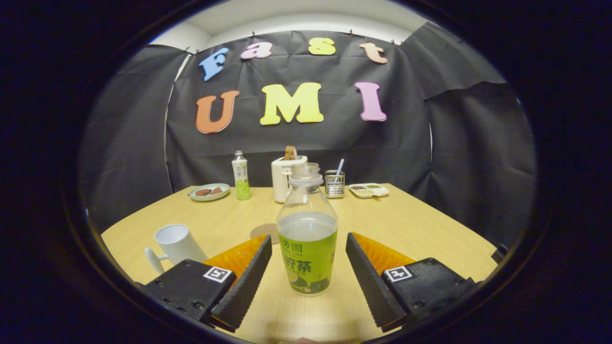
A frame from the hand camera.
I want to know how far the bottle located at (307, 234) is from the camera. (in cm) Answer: Roughly 12.8 cm.
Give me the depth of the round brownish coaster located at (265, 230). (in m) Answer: Roughly 0.342 m.
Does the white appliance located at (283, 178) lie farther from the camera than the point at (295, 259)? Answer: Yes.
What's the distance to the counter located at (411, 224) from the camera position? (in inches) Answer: Roughly 12.0 in.
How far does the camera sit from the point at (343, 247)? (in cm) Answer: Roughly 26.5 cm.
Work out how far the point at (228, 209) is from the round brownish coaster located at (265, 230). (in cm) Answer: Roughly 20.3 cm.
